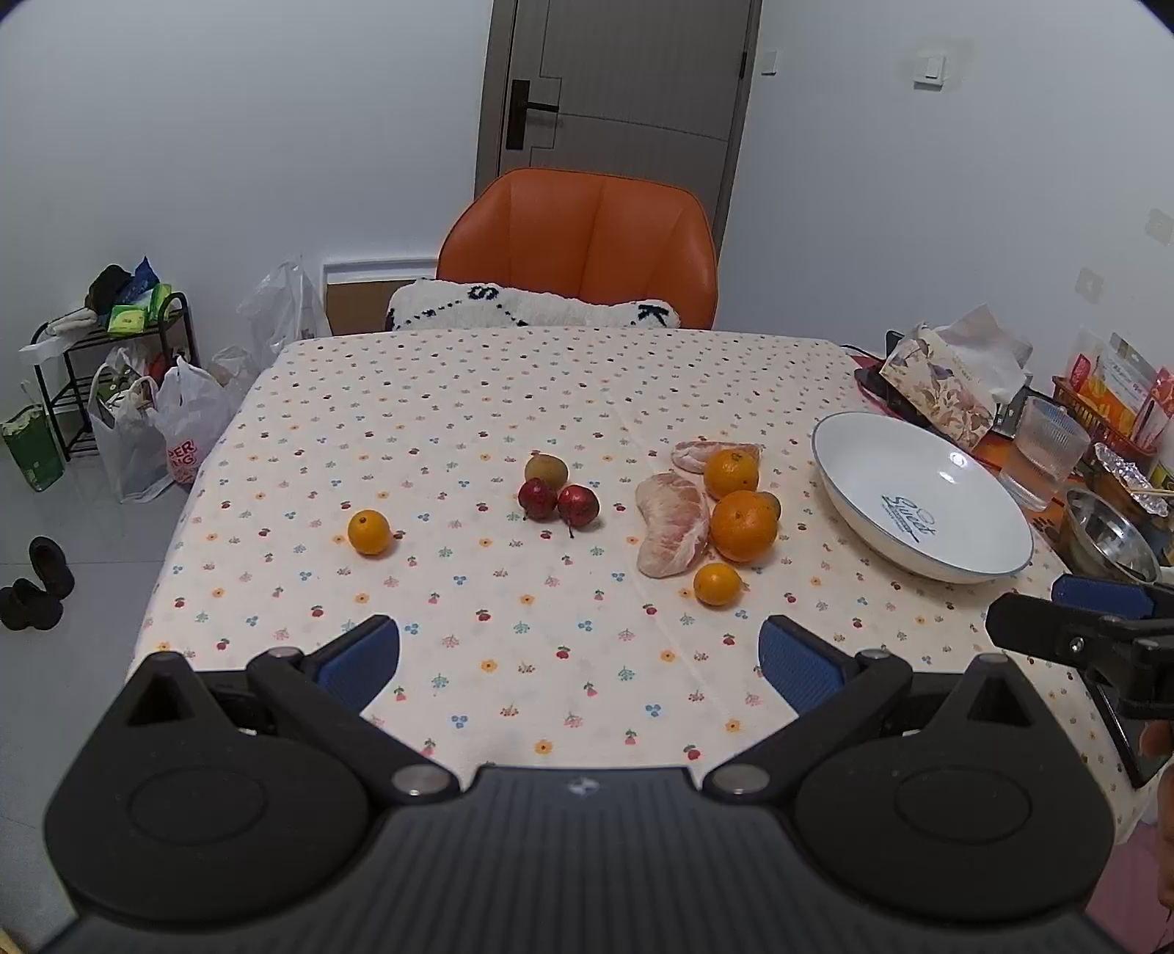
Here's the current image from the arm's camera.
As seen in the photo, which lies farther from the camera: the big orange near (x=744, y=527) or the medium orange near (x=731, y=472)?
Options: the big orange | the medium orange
the medium orange
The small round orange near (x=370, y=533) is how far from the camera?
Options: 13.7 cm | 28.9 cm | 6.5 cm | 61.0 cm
28.9 cm
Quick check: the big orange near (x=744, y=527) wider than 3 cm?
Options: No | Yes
Yes
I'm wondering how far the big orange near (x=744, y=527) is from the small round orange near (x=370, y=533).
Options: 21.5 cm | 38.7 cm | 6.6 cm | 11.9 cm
21.5 cm
